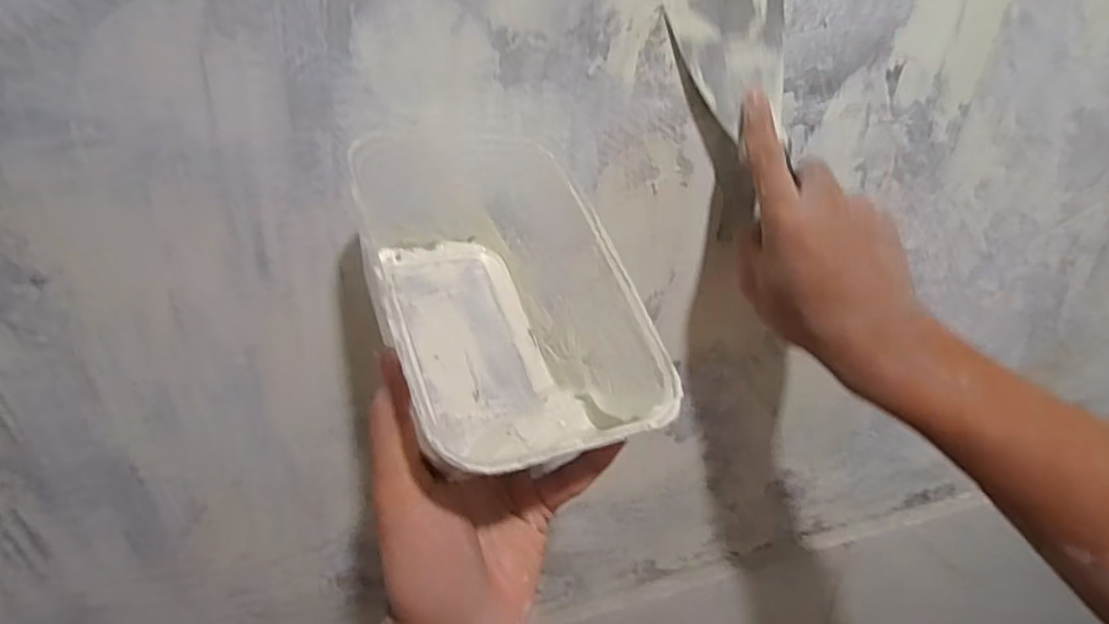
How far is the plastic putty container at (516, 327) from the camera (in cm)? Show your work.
Edge pixels: (434, 136), (548, 471)
Physical span ~ 17.9 cm
Span in the image = sqrt((548 - 434)**2 + (471 - 136)**2) = 354 px
Focal length ~ 620 px
Distance = focal length * physical span / span in the image = 620 * 17.9 / 354 = 31.4 cm
